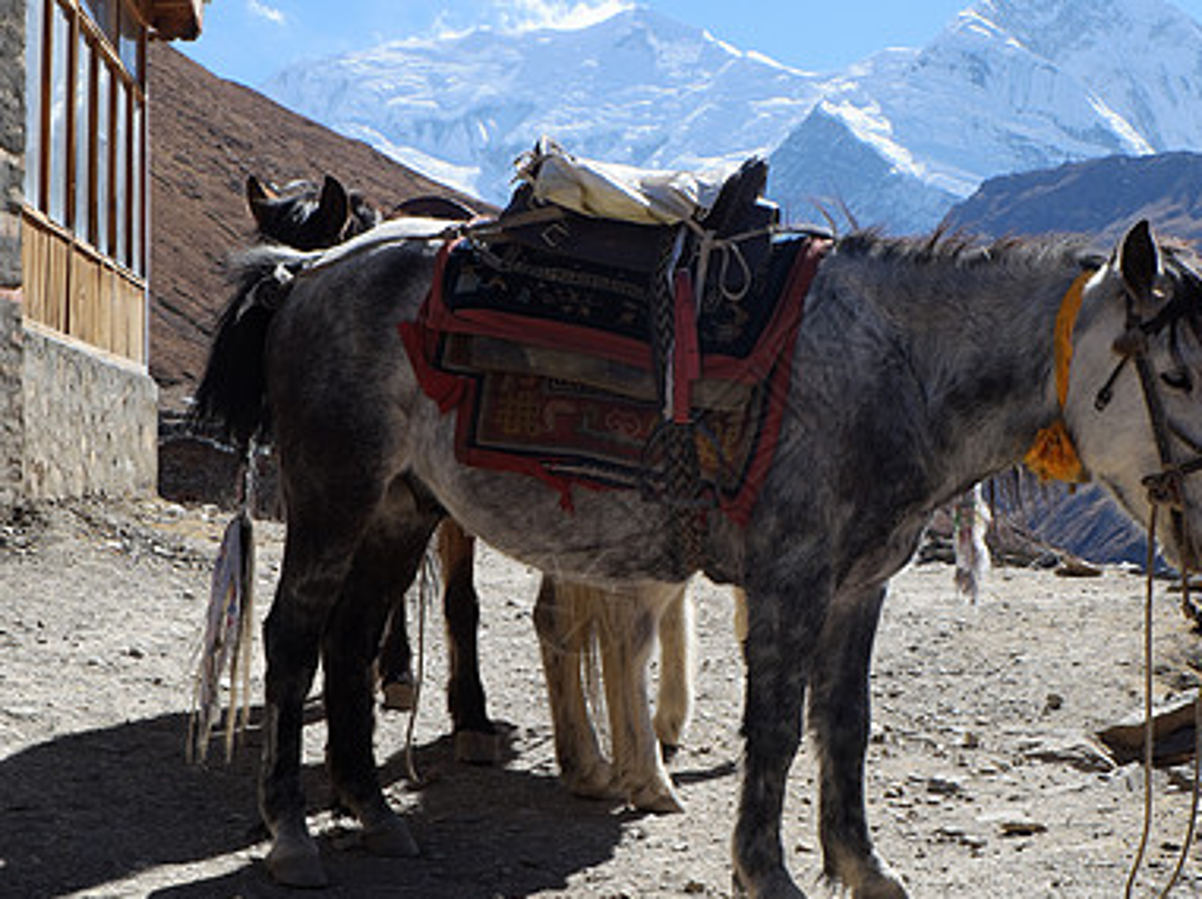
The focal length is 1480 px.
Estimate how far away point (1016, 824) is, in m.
5.309
